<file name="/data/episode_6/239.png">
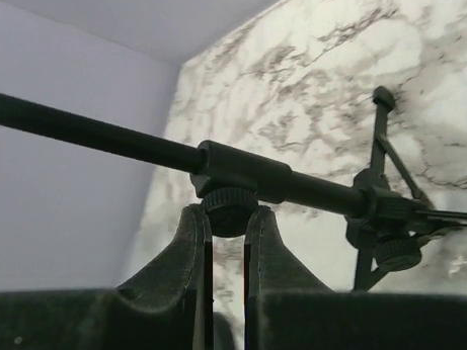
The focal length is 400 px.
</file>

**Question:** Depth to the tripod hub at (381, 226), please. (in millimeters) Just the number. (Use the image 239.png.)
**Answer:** 194

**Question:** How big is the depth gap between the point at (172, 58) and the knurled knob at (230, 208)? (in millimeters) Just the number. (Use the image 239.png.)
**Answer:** 692

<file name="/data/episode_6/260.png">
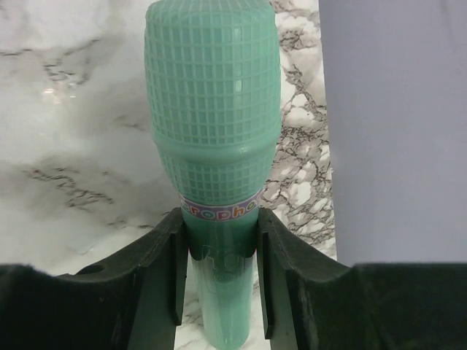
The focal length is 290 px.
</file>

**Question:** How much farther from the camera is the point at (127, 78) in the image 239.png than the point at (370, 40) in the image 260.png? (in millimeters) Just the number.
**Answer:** 594

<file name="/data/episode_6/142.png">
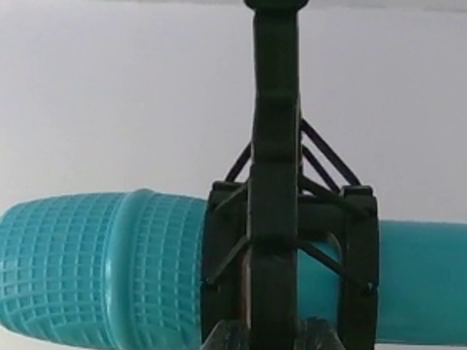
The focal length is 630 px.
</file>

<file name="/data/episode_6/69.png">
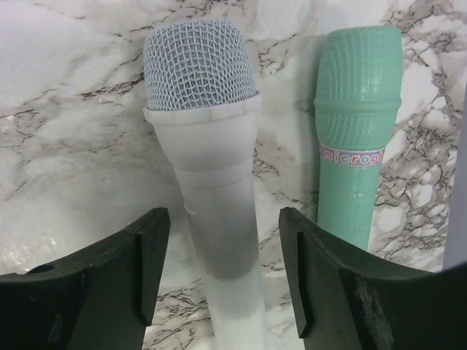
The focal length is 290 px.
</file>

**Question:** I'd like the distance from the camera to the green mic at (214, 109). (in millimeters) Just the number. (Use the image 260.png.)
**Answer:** 77

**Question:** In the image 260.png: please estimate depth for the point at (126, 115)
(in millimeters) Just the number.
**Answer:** 152

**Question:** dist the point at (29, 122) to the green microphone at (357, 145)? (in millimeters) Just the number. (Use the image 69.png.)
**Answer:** 157

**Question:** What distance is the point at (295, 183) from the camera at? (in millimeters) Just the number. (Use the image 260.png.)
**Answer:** 250

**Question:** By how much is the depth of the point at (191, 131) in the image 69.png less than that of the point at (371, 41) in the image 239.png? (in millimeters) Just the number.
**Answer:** 218

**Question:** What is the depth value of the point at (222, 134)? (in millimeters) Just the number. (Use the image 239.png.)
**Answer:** 551

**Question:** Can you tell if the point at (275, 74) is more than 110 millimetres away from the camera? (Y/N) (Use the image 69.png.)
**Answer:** Y

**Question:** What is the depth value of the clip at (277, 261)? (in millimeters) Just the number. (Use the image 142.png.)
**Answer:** 126

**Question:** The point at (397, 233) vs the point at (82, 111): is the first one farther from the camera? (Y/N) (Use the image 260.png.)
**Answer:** Y

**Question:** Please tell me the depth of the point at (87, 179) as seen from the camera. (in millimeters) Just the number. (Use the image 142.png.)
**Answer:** 882

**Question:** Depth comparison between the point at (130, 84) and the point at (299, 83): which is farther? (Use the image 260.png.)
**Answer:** point at (299, 83)

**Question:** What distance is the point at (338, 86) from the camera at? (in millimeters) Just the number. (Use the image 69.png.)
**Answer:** 148

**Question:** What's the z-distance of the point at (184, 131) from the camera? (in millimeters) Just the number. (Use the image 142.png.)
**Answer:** 862

